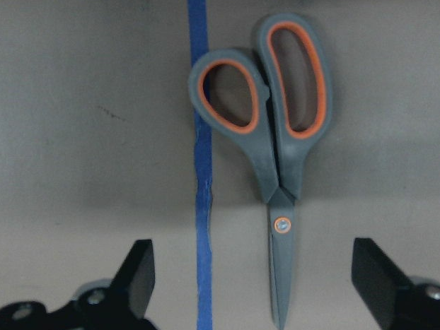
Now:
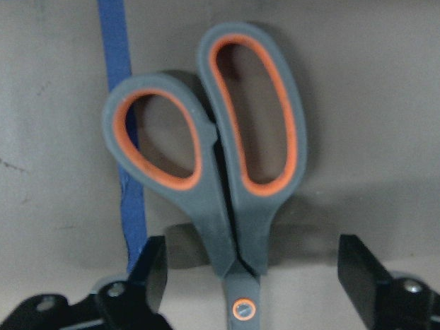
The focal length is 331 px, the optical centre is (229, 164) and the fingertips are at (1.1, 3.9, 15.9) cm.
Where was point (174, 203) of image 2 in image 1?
[236, 143]
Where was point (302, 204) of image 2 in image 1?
[326, 148]
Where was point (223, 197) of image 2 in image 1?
[271, 139]
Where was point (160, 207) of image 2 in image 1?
[223, 149]
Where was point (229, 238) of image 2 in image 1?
[274, 170]
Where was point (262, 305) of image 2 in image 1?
[296, 223]
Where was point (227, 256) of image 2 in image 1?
[272, 183]
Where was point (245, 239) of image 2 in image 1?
[285, 172]
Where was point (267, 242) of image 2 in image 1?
[301, 174]
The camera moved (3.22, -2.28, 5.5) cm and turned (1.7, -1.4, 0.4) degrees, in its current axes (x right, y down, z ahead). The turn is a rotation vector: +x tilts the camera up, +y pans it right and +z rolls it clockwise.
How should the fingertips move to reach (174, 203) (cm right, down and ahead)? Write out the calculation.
In image 1: (236, 143)
Lens distortion: small
Without the rotation = (236, 143) rotated by (-1.7, 1.4, -0.4) degrees = (244, 153)
Shift in x = 244 - 174 = 70 px
Pixels from centre = 244 - 229 = 15 px
Depth = (focal length · move right - pixels from centre · move ahead) / shift = (331 · 3.22 - 15 · 5.5) / 70 = (1065.82 - 82.5) / 70 = 983.32 / 70 = 14.0 cm
Right of the camera = (x - centre x) · depth / focal length = (174 - 229) · 14.0 / 331 = -2.3 cm
Down from the camera = (y - centre y) · depth / focal length = (203 - 164) · 14.0 / 331 = 1.6 cm
Offset = (right, down, depth) - fingertips = (-2.3, 1.6, 14.0) - (1.1, 3.9, 15.9) = (-3.4, -2.3, -1.9) cm
Is that point where the fingertips would close? no
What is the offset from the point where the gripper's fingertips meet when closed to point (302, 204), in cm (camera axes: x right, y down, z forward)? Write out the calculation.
In image 1: (326, 148)
Lens distortion: small
Without the rotation = (326, 148) rotated by (-1.7, 1.4, -0.4) degrees = (335, 157)
Shift in y = 157 - 204 = -47 px
Pixels from centre = 157 - 164 = -7 px
Depth = (focal length · move down - pixels from centre · move ahead) / shift = (331 · (-2.28) - (-7) · 5.5) / (-47) = (-754.68 - (-38.5)) / (-47) = -716.18 / (-47) = 15.2 cm
Right of the camera = (x - centre x) · depth / focal length = (302 - 229) · 15.2 / 331 = 3.4 cm
Down from the camera = (y - centre y) · depth / focal length = (204 - 164) · 15.2 / 331 = 1.8 cm
Offset = (right, down, depth) - fingertips = (3.4, 1.8, 15.2) - (1.1, 3.9, 15.9) = (2.3, -2.1, -0.7) cm
Is that point where the fingertips would close? no
